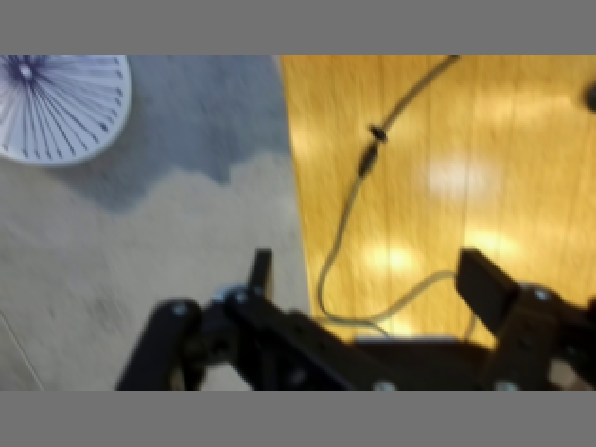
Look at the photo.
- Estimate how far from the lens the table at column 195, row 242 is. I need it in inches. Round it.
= 10
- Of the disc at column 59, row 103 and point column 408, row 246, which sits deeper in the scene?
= point column 408, row 246
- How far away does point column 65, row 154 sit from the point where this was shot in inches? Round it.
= 8
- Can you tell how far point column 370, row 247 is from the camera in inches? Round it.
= 11
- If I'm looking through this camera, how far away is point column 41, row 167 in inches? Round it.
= 8
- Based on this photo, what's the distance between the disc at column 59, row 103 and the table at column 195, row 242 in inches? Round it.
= 5
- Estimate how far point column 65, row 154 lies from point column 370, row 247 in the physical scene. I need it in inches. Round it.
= 9
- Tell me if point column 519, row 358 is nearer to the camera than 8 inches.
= Yep
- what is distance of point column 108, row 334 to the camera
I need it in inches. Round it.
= 11
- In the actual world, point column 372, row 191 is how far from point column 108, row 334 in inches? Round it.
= 9
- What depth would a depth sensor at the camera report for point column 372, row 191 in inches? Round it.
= 11
